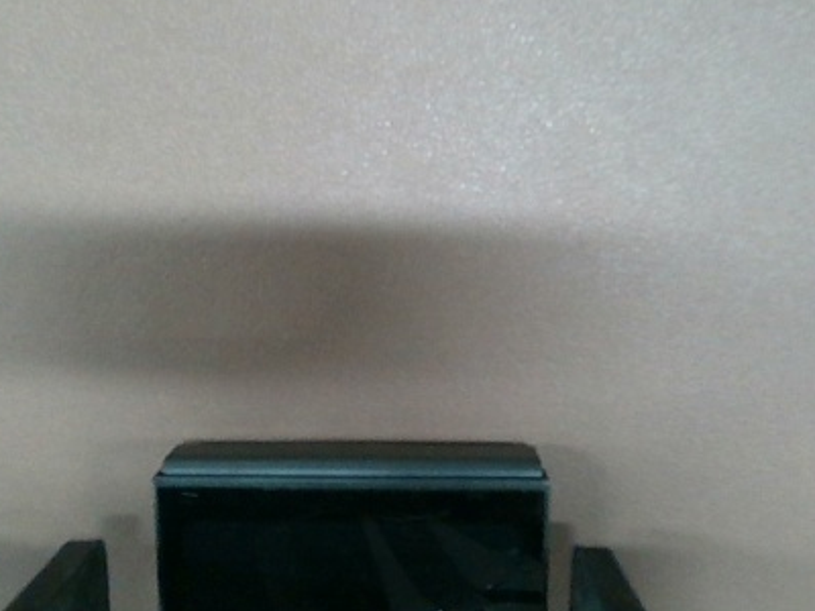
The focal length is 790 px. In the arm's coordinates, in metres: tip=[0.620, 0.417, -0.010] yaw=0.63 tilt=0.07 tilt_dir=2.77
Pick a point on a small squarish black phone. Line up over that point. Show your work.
Small squarish black phone: pixel (353, 599)
Spot straight below the gripper: (346, 563)
Error right in the image ≈ 0.003 m
Error up in the image ≈ 0.003 m
Image right, in the arm's axes = (cos(yaw), sin(yaw)) = (cos(0.63), sin(0.63)) = (0.808, 0.589)
Image up, in the arm's axes = (-sin(yaw), cos(yaw)) = (-0.589, 0.808)
Move = error right * image right + error up * image up = 0.003 * (0.808, 0.589) + 0.003 * (-0.589, 0.808) = (0.001, 0.004) m
Goal = tip + move = (0.620, 0.417) + (0.001, 0.004) = (0.621, 0.421) m
Length of the move = sqrt(0.001^2 + 0.004^2) = 0.004 m
Lined up already (within 0.02 m)? 0.004 < 0.02, so yes
